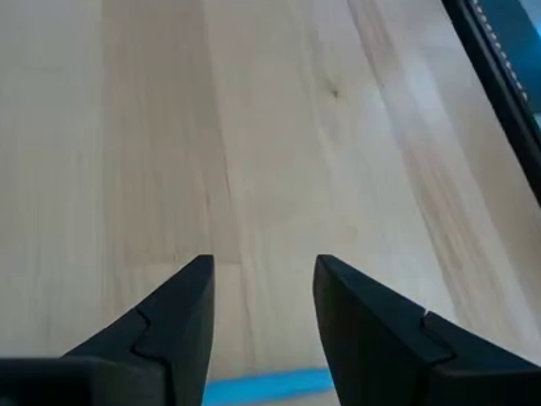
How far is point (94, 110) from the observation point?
0.148 m

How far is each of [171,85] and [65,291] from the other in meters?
0.093

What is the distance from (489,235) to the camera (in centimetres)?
22.2

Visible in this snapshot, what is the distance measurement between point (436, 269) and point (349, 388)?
123 mm

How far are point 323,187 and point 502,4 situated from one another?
9.37 inches

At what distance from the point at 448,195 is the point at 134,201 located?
0.154m

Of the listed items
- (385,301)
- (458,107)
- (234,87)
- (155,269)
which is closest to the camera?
(385,301)

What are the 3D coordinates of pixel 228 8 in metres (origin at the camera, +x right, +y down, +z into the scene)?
(-0.021, -0.096, 0.208)

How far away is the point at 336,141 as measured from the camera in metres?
0.200

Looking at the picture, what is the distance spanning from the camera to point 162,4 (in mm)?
188

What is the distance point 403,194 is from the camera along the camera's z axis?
0.206m

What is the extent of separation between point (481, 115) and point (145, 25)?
199 mm

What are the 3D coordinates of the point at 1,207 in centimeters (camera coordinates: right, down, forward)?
(-8.1, 0.1, 11.8)

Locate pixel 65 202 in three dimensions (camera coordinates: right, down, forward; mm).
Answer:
(-65, 0, 128)

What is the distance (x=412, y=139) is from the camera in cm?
22.8

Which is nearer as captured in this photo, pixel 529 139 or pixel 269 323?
pixel 269 323

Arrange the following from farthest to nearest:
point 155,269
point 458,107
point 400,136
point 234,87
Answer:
1. point 458,107
2. point 400,136
3. point 234,87
4. point 155,269

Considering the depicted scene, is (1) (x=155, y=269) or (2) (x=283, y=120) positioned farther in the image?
(2) (x=283, y=120)

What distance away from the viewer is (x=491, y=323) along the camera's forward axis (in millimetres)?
196

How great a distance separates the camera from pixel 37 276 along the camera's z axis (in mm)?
115

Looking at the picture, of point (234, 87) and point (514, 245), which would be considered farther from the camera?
point (514, 245)

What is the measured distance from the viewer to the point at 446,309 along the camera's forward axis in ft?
0.613

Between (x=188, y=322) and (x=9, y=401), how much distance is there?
39mm
